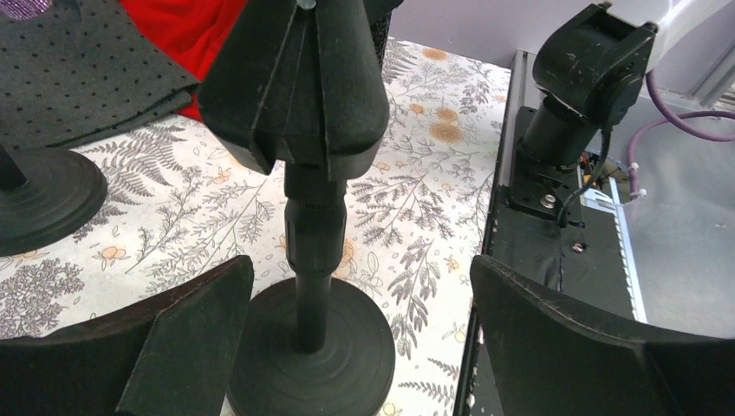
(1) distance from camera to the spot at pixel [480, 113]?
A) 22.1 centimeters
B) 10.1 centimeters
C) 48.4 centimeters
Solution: C
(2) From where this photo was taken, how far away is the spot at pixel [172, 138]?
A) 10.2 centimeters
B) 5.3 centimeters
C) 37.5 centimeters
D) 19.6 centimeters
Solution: C
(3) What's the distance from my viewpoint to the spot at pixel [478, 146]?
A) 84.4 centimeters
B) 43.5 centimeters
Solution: B
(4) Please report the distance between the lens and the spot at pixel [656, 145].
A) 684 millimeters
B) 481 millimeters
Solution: B
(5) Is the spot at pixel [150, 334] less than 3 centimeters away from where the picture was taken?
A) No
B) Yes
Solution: A
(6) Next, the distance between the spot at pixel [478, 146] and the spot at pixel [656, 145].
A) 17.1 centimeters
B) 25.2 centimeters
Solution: B
